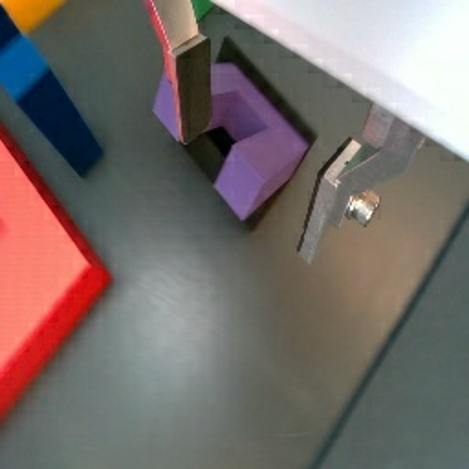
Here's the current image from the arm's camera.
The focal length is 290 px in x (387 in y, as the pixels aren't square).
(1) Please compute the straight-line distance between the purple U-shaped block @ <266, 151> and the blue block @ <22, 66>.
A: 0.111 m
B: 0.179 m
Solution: B
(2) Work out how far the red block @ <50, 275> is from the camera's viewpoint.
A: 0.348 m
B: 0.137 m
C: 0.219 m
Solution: C
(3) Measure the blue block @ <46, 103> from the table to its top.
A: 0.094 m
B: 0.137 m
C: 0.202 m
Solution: A
